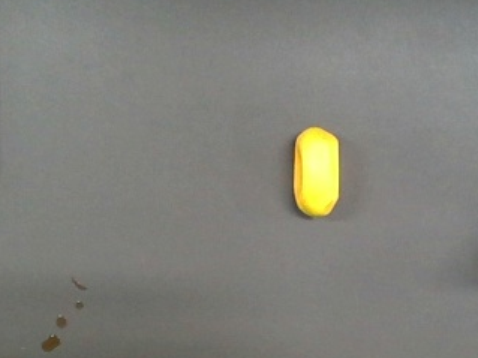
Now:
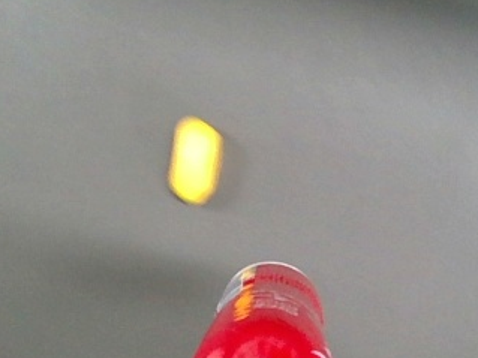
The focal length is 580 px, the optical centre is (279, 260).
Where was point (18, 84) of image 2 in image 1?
[109, 130]
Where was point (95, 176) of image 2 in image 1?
[206, 209]
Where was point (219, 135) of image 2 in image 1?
[335, 139]
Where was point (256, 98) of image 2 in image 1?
[365, 91]
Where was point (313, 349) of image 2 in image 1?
moved
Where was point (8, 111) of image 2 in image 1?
[102, 160]
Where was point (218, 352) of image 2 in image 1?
moved
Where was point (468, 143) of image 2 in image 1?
out of view
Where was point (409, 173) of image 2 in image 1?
out of view
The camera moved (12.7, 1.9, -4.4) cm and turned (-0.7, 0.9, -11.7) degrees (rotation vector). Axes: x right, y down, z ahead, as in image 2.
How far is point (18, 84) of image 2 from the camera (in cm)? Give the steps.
Match in image 1: (109, 130)
Lens distortion: small
With the camera's turn undone = (109, 130) rotated by (0.7, -0.9, 11.7) degrees = (129, 89)
Parallax in x = 129 − 18 = 111 px
Pixels from centre = 129 − 279 = -150 px
Depth = (focal length × move right − pixels from centre × move ahead) ÷ parallax = (580 × 12.7 − (-150) × (-4.4)) ÷ 111 = (7366 − 660) ÷ 111 = 6706 ÷ 111 = 60.4 cm
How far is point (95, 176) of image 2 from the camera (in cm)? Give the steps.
Match in image 1: (206, 209)
Lens distortion: small
With the camera's turn undone = (206, 209) rotated by (0.7, -0.9, 11.7) degrees = (209, 187)
Parallax in x = 209 − 95 = 114 px
Pixels from centre = 209 − 279 = -70 px
Depth = (focal length × move right − pixels from centre × move ahead) ÷ parallax = (580 × 12.7 − (-70) × (-4.4)) ÷ 114 = (7366 − 308) ÷ 114 = 7058 ÷ 114 = 61.9 cm
